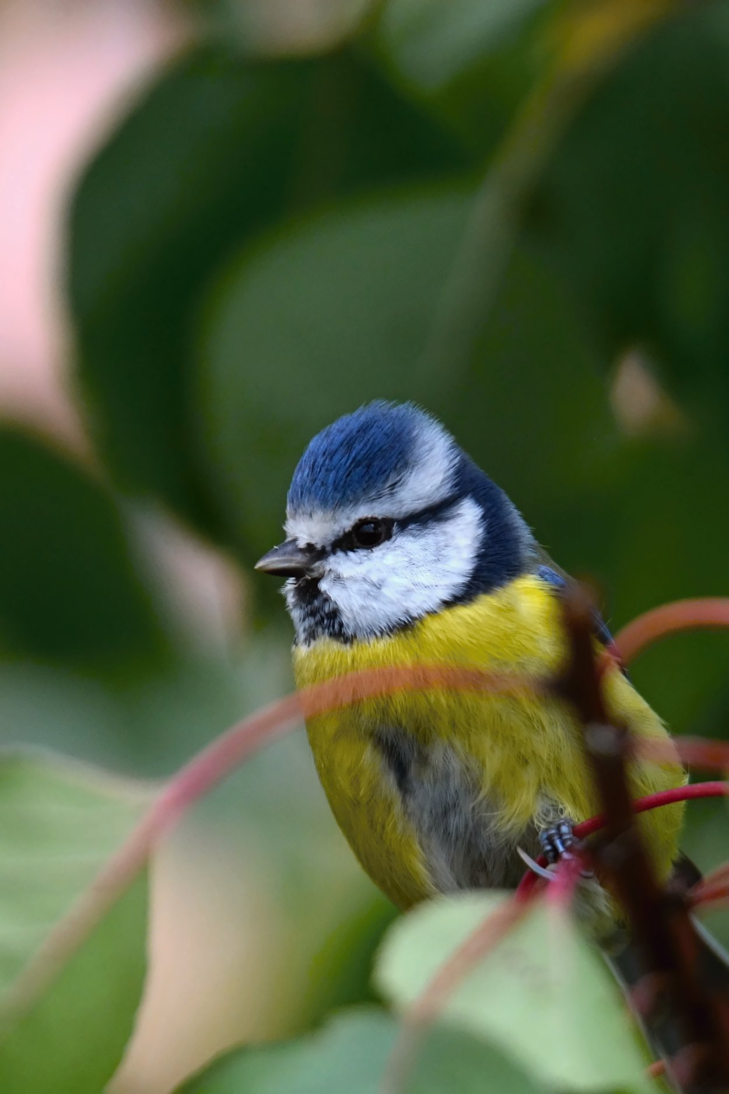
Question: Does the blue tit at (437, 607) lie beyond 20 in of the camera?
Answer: no

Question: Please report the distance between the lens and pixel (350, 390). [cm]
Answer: 26.2 cm

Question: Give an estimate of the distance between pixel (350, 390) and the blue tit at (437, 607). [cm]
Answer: 3.0 cm

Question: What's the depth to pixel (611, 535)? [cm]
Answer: 25.8 cm

